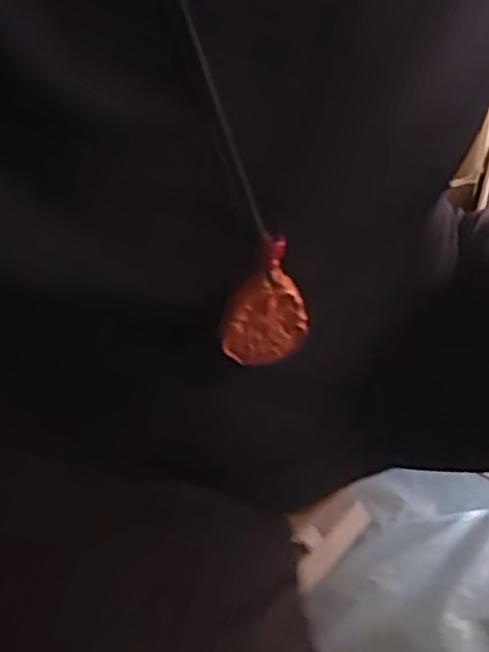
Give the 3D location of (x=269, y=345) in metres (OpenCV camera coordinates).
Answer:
(0.010, 0.008, 0.287)

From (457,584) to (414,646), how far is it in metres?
0.078

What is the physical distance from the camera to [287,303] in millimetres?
275

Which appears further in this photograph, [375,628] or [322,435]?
[375,628]

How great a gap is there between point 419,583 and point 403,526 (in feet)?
0.214

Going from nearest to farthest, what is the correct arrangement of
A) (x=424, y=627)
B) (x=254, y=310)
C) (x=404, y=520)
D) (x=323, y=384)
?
(x=254, y=310), (x=323, y=384), (x=424, y=627), (x=404, y=520)

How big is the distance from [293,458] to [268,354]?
0.341 ft

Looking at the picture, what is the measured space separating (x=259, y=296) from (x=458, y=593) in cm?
51.0

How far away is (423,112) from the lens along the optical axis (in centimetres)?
24.5

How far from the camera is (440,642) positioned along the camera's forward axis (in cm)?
62.7

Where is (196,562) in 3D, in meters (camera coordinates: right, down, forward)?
(-0.023, 0.113, 0.337)

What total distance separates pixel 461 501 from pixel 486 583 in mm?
90

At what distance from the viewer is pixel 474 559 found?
0.685 metres

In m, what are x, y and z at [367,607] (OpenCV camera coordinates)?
(0.116, 0.265, 0.658)

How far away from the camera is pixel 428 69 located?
0.764ft

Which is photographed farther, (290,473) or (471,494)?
(471,494)

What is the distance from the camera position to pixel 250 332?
28.2 cm

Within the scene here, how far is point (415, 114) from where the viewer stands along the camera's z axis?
243 millimetres

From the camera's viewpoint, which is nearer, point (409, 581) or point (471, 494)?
point (409, 581)

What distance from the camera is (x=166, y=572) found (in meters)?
0.337

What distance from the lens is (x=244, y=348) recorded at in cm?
28.5

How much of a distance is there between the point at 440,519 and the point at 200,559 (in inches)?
17.56

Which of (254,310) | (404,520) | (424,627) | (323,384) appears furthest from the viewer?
(404,520)
